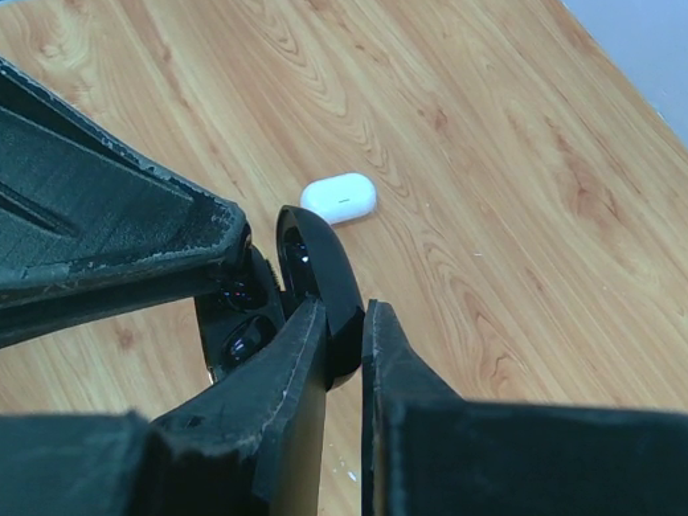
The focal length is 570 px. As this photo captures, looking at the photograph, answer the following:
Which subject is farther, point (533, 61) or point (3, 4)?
point (533, 61)

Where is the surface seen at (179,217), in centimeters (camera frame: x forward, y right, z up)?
(13.0, -3.7, 0.9)

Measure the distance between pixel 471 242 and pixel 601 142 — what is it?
203mm

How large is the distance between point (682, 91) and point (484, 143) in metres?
0.23

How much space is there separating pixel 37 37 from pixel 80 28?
3.8 centimetres

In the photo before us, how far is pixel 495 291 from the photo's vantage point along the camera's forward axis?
50.1 cm

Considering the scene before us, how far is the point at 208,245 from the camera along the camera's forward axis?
5.08 inches

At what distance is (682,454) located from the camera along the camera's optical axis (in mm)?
32

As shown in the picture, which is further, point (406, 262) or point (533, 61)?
point (533, 61)

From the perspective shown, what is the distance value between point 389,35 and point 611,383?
0.41 meters

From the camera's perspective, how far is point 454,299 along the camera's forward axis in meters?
0.49

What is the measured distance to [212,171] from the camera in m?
0.50

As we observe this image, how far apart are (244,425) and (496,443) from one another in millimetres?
47

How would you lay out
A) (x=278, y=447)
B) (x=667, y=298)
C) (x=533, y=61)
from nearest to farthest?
(x=278, y=447) < (x=667, y=298) < (x=533, y=61)

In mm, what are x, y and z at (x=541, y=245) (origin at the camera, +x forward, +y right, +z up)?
(527, 186, 12)

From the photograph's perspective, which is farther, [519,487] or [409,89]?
[409,89]

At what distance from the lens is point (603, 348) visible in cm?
49.7

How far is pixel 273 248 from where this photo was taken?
482 millimetres

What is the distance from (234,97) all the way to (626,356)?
428mm

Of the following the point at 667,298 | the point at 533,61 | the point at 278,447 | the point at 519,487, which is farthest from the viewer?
the point at 533,61

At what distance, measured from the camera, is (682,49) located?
1.854 feet

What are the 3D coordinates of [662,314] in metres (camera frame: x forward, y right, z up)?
(0.520, 0.298, -0.052)

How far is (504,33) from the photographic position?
2.045ft
